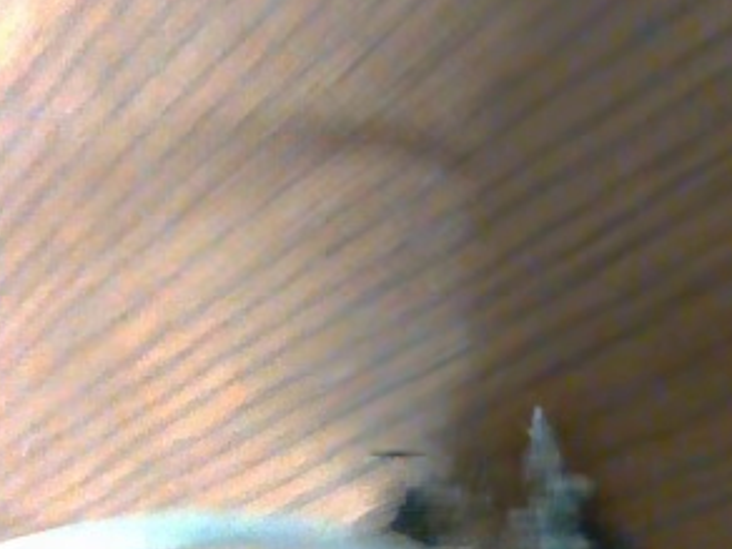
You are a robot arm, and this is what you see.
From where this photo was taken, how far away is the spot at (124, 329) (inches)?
5 inches.
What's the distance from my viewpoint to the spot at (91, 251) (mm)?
131 millimeters.
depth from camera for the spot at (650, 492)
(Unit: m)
0.09 meters.
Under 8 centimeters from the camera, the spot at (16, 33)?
No.
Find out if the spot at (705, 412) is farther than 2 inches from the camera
Yes.
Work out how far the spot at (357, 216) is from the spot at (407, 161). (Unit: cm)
1 centimeter.
